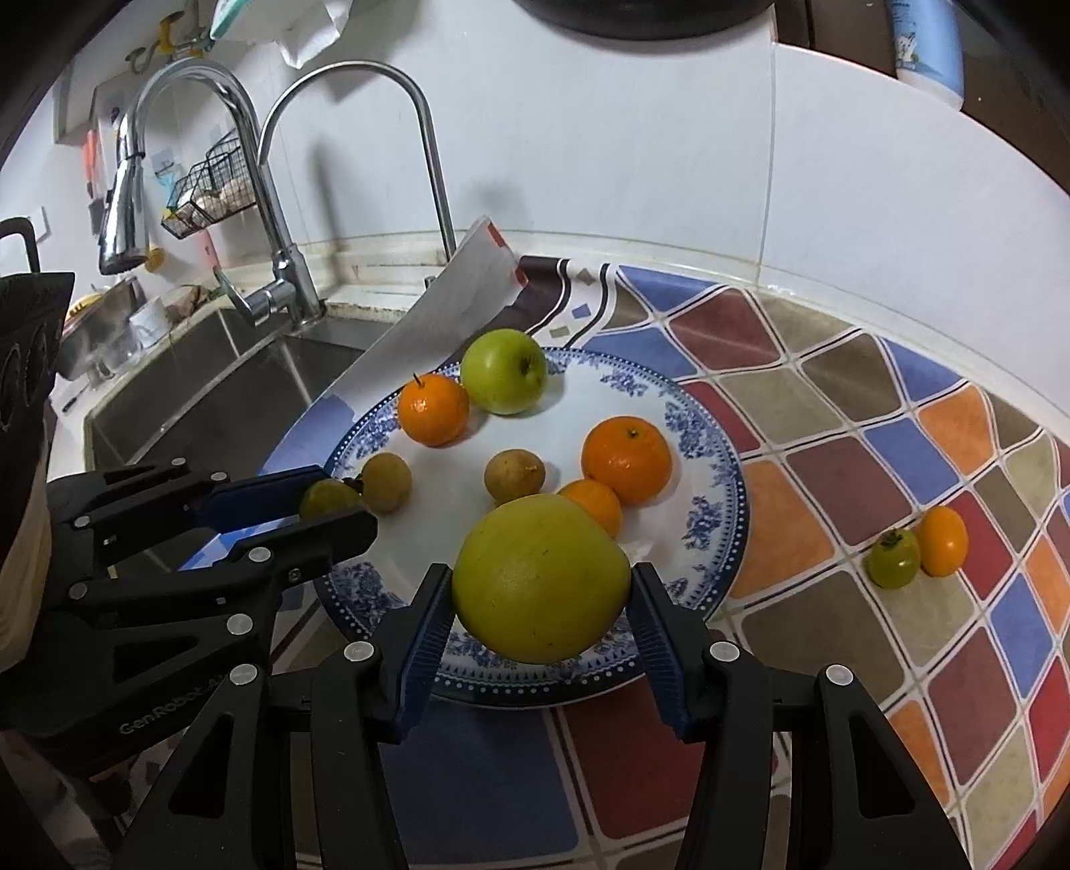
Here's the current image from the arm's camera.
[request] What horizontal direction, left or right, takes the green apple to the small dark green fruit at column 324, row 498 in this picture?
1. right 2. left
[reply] 2.
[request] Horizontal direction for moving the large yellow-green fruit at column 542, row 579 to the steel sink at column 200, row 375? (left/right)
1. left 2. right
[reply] 1.
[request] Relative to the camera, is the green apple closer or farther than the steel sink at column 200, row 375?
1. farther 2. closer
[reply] 2.
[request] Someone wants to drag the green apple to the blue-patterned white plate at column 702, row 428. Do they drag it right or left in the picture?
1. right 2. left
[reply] 1.
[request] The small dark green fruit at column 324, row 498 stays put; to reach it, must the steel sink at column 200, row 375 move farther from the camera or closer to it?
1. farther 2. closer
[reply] 2.
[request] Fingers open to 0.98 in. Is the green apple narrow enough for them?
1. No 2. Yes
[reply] 1.
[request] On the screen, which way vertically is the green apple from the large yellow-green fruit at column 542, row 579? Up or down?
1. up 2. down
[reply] 1.
